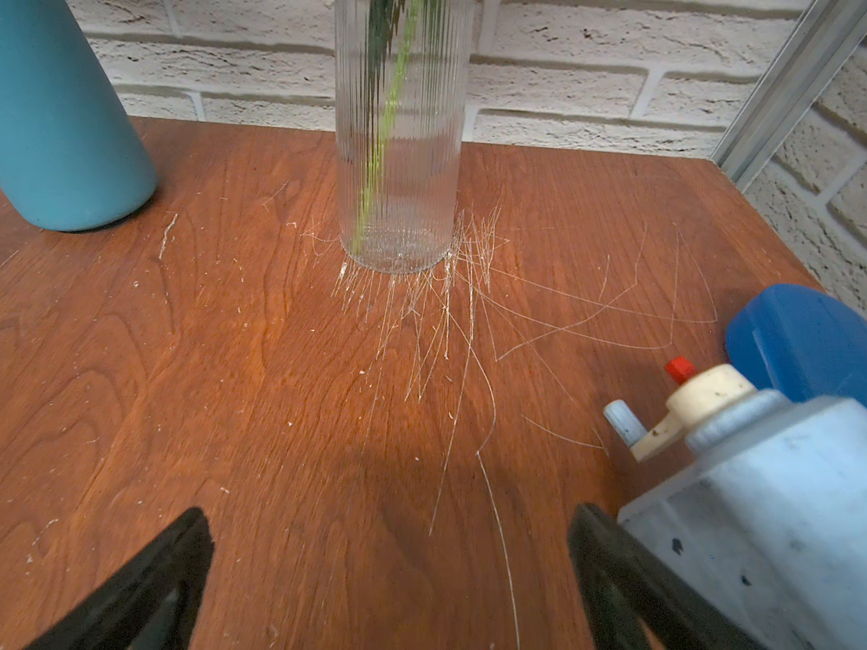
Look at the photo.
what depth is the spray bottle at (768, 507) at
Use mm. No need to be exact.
99 millimetres

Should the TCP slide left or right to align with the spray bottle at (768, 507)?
right

